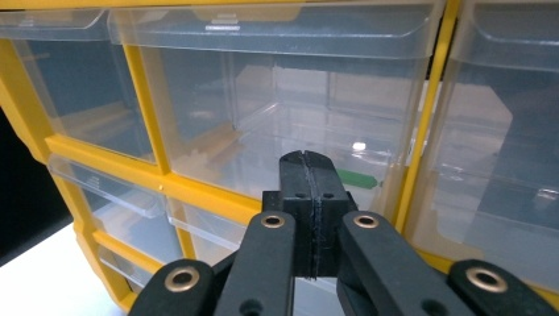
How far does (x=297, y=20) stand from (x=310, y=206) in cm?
5.3

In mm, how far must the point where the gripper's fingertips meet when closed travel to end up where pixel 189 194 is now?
69

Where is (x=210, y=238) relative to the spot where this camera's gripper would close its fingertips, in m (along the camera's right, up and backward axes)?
(-0.049, -0.042, -0.057)

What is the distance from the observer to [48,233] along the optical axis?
1218mm

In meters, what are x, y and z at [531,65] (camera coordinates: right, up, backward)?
(0.054, 0.020, -0.061)

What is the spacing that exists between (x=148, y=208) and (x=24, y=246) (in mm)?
1405

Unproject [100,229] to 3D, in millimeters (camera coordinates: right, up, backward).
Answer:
(-156, -63, -249)

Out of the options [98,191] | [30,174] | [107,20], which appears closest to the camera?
[107,20]

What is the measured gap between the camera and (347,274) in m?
0.075

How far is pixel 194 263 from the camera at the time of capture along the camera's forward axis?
0.061 metres

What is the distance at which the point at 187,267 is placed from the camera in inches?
2.37

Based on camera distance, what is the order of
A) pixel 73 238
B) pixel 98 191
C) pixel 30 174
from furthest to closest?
pixel 30 174 → pixel 73 238 → pixel 98 191

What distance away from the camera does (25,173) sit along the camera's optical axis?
1.078 metres

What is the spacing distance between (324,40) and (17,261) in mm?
499

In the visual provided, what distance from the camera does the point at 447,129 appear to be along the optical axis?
8.6cm

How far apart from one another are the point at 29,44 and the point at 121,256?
0.167 meters

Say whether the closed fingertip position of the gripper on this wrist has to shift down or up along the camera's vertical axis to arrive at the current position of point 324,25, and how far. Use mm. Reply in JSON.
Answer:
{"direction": "up", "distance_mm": 43}

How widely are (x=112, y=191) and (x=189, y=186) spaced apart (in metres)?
0.067

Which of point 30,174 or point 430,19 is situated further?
point 30,174

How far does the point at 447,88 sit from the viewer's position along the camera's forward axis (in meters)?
0.079

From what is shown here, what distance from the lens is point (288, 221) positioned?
0.231 feet

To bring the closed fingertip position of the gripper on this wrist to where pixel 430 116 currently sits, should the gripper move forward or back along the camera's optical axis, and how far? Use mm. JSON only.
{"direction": "back", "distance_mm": 30}

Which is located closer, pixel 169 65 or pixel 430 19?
pixel 430 19

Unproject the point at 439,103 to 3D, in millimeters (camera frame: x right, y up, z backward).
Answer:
(46, 16, -81)

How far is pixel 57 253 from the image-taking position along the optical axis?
39.0 cm

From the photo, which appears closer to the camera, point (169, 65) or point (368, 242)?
point (368, 242)

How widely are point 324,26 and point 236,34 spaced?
0.025m
